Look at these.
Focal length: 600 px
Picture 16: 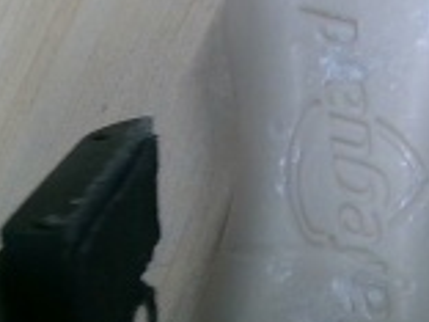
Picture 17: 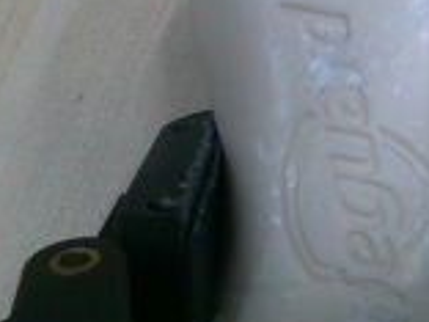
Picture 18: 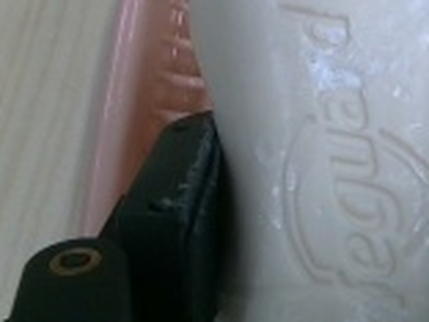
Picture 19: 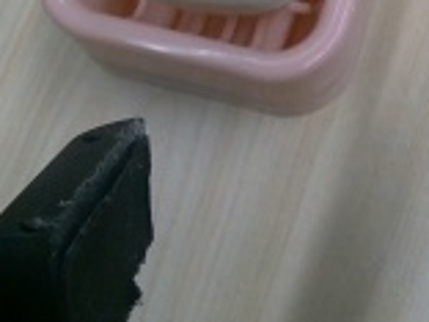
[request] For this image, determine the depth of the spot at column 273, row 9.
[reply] approx. 14.7cm
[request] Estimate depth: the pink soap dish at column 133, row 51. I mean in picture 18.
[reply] approx. 15.0cm
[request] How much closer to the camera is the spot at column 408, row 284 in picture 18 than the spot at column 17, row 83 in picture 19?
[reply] 12.3cm
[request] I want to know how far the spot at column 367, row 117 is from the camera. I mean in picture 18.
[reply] approx. 7.3cm
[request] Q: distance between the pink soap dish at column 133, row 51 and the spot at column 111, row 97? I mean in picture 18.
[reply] approx. 1.3cm
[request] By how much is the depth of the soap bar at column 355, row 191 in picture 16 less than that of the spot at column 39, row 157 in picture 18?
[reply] 9.0cm
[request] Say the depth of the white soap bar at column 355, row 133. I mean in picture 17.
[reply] approx. 7.4cm
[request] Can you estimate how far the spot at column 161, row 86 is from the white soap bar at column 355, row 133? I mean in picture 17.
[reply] approx. 5.5cm
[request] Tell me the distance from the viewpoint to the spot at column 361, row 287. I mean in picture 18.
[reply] approx. 7.2cm
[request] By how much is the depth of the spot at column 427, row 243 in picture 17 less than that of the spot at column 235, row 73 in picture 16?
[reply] 3.6cm
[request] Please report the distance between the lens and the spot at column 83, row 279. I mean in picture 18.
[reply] approx. 6.6cm
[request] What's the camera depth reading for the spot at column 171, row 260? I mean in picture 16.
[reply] approx. 13.1cm
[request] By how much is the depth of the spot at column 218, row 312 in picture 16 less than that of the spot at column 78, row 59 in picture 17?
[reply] 2.4cm
